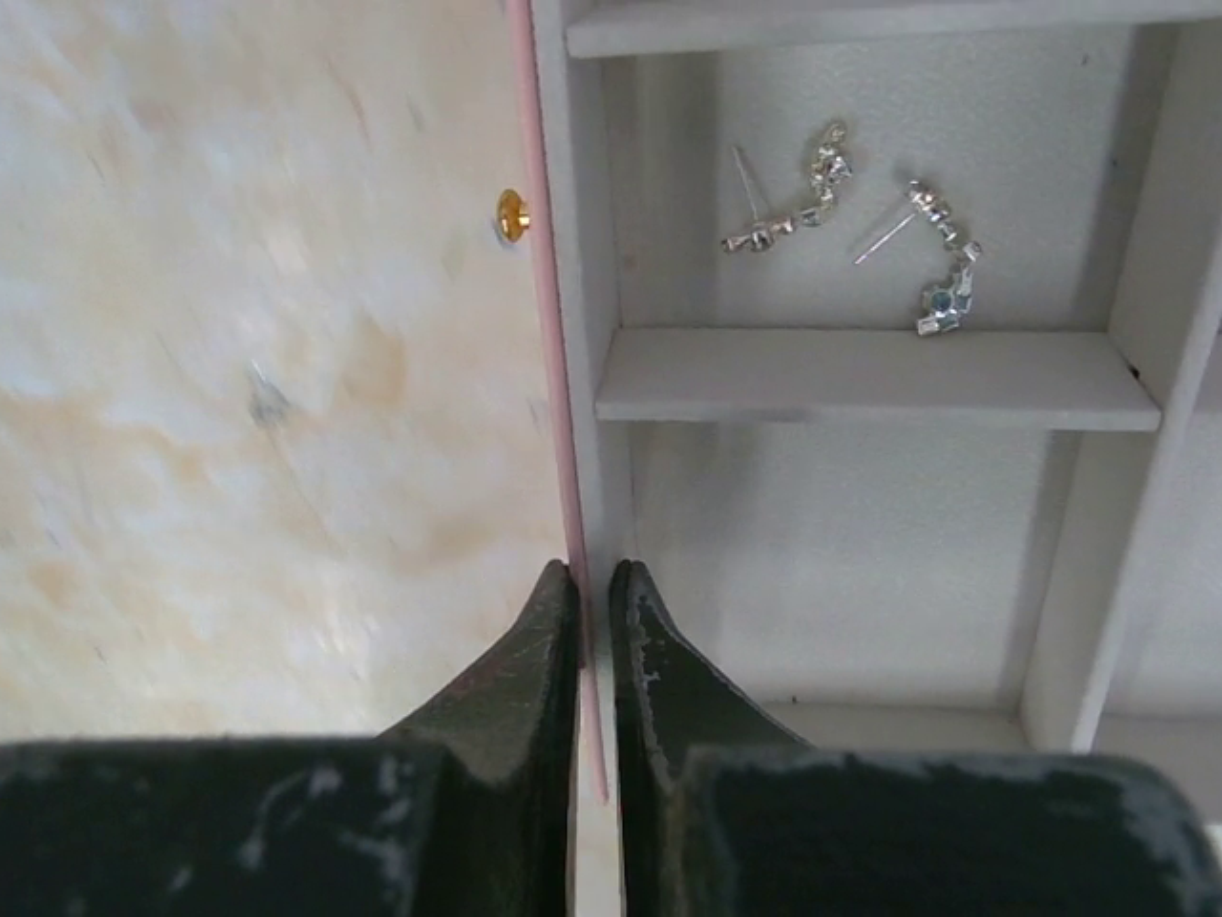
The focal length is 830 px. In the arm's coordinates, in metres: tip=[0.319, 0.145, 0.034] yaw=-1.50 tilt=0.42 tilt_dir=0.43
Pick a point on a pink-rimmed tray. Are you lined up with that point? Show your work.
Pink-rimmed tray: at (856, 373)
Where the gripper would land: (616, 531)
Error right in the picture ≈ 0.040 m
Error up in the picture ≈ 0.040 m
Picture right, in the arm's axes = (cos(yaw), sin(yaw)) = (cos(-1.50), sin(-1.50)) = (0.071, -0.997)
Picture up, in the arm's axes = (-sin(yaw), cos(yaw)) = (0.997, 0.071)
Move = error right * picture right + error up * picture up = 0.040 * (0.071, -0.997) + 0.040 * (0.997, 0.071) = (0.043, -0.037) m
New position = tip + move = (0.319, 0.145) + (0.043, -0.037) = (0.362, 0.108) m
Distance to move = sqrt(0.043^2 + (-0.037)^2) = 0.057 m
Lined up (within 0.02 m)? 0.057 >= 0.02, so no
